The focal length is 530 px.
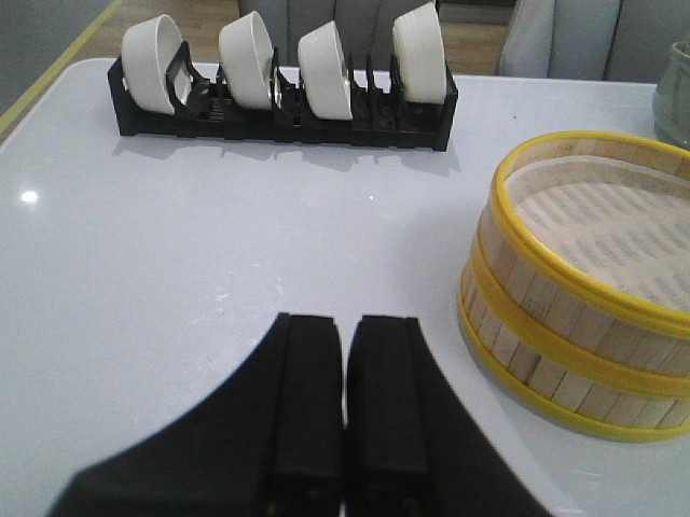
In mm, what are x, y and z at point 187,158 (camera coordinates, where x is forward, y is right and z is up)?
(614, -184, 88)

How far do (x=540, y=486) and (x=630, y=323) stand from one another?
128 mm

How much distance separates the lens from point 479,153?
0.670m

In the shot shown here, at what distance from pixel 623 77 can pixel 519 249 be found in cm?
81.8

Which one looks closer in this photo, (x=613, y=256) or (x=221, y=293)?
(x=613, y=256)

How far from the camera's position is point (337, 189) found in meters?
0.592

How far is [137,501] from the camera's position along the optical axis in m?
0.062

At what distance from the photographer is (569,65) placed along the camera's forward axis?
0.975 meters

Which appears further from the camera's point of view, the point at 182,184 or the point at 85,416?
the point at 182,184

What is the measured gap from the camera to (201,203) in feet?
1.819

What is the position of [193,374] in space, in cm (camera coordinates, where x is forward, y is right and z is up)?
(39.7, -11.4, -10.5)

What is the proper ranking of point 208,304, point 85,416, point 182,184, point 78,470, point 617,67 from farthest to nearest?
point 617,67
point 182,184
point 208,304
point 85,416
point 78,470

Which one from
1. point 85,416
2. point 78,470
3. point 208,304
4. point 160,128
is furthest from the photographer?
point 160,128

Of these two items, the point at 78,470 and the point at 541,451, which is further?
the point at 541,451

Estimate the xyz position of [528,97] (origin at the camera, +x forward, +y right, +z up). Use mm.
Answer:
(799, 275, 207)

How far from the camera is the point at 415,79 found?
0.626 metres

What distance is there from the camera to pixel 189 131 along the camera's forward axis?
2.111ft

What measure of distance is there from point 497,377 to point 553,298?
0.099 m

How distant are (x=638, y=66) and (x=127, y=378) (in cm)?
100.5

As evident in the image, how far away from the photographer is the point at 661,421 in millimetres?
365

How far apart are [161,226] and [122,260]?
0.177ft

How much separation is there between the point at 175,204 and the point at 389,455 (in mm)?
512

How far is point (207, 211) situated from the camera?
0.544 metres
